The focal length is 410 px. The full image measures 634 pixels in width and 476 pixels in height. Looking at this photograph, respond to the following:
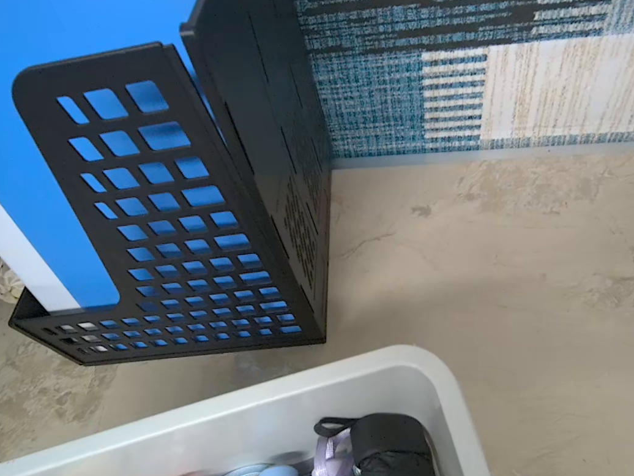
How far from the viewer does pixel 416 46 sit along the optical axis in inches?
17.64

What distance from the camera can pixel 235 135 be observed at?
0.228m

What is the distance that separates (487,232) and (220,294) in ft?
0.908

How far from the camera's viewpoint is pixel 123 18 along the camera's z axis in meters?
0.261

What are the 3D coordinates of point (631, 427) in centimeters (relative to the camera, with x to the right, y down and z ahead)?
(25.0, 13.9, 28.5)

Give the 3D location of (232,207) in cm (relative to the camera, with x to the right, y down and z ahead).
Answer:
(-5.0, -1.6, 26.5)

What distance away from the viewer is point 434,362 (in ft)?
0.695

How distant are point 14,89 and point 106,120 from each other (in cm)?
3.7

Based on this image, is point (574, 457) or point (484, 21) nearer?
point (574, 457)

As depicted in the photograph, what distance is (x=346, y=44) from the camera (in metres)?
0.463

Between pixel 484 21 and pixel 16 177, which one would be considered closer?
pixel 16 177

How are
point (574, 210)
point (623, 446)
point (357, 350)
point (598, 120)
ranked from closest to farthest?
point (623, 446), point (357, 350), point (574, 210), point (598, 120)

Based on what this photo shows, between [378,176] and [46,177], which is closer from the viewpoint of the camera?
[46,177]

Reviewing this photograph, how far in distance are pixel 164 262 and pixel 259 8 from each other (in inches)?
6.78

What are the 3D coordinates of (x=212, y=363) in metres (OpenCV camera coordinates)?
(-0.101, 0.118, 0.420)

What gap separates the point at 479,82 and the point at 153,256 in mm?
376

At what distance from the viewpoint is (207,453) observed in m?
0.256

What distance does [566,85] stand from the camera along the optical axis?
441 mm

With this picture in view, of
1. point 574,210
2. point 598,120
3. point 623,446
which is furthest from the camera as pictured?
point 598,120

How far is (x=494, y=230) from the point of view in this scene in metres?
0.424

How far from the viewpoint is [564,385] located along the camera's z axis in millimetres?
316

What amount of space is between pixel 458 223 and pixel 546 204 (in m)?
0.098

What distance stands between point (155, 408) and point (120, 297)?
0.121 meters
